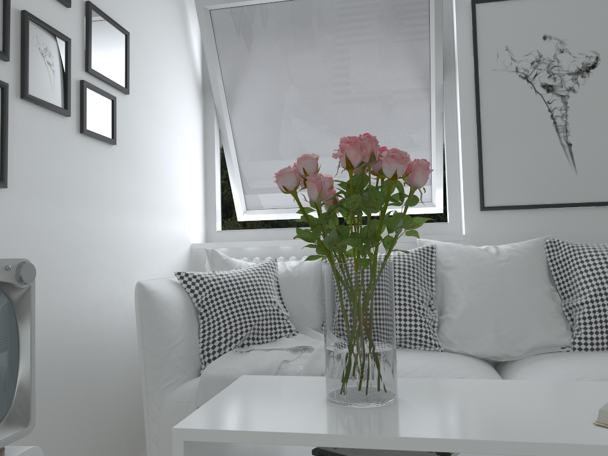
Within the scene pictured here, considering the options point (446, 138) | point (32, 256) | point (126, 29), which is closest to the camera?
point (32, 256)

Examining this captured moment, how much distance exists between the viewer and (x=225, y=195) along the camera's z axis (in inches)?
295

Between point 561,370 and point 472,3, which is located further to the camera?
point 472,3

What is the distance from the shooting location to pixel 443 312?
215 cm

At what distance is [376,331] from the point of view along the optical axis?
44.5 inches

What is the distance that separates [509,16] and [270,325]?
193cm

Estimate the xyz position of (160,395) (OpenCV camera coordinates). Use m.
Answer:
(-0.50, 0.58, 1.82)

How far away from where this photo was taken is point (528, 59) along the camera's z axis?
2.61 meters

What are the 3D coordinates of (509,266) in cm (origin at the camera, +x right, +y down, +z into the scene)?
(83, 16, 214)

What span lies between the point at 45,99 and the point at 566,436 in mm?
1701

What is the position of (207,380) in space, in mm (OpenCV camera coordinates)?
(-316, 498, 1722)

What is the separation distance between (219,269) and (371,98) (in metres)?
1.36

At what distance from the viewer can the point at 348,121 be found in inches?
119

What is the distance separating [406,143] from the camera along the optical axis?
3044 millimetres

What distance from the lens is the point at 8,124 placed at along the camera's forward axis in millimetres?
1551

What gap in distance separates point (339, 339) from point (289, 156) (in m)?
2.17

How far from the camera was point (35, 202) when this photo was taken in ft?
5.42

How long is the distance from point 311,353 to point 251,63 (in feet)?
5.96

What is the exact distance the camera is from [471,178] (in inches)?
104

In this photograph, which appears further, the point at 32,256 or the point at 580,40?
the point at 580,40

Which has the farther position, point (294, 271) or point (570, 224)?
point (570, 224)

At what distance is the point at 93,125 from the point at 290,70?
1.32 meters

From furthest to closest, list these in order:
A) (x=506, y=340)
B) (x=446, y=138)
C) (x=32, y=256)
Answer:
(x=446, y=138)
(x=506, y=340)
(x=32, y=256)
